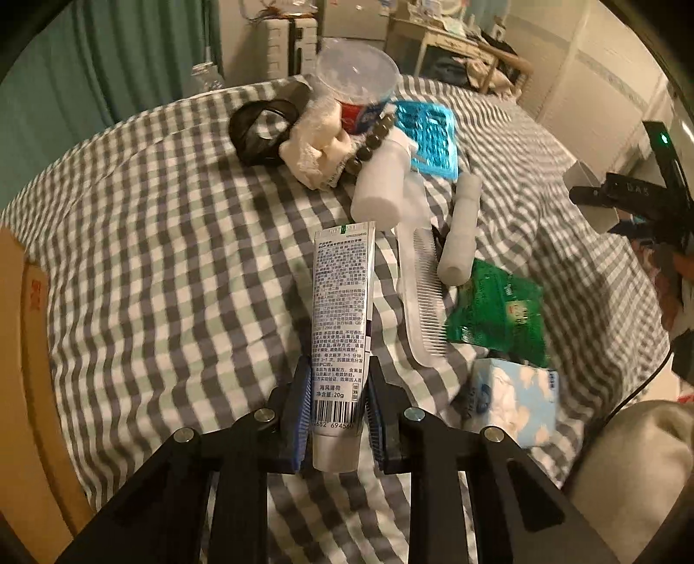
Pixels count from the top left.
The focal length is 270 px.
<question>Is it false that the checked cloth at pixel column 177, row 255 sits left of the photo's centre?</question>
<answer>No.</answer>
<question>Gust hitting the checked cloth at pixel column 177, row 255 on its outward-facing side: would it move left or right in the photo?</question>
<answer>Right.</answer>
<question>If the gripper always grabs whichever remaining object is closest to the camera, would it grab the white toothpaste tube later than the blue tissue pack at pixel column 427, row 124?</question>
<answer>No.</answer>
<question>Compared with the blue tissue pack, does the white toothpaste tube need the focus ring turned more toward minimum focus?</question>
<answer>Yes.</answer>
